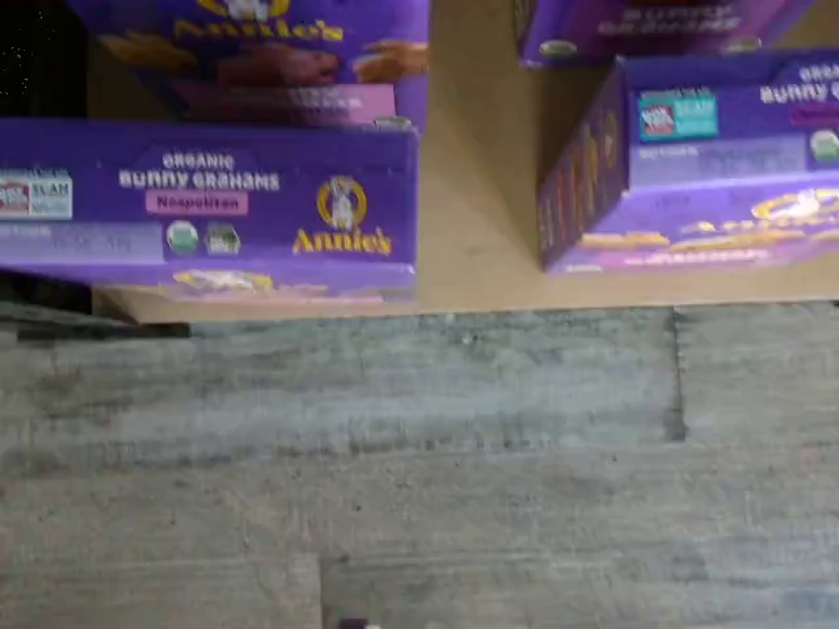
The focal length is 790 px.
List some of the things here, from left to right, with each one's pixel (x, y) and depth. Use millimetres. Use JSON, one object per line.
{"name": "purple cracker box", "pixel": [181, 211], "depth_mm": 250}
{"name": "purple cracker box", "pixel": [291, 62], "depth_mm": 343}
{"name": "purple cracker box", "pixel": [692, 160], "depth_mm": 254}

